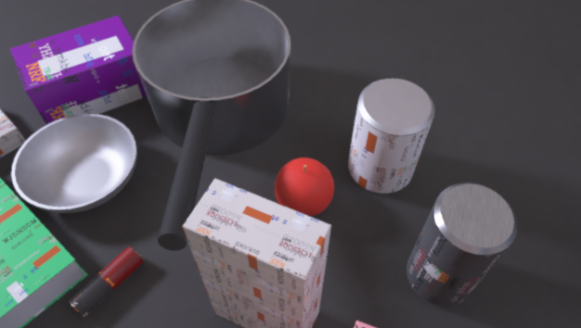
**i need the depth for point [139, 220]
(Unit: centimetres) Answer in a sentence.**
It's roughly 51.7cm from the lens.

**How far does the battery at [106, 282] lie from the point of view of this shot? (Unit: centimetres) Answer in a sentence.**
It's about 45.7cm away.

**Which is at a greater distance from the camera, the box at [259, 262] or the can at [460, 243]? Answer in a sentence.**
The can is further.

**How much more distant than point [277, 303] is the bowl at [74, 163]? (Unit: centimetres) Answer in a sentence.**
It's 20.0cm deeper.

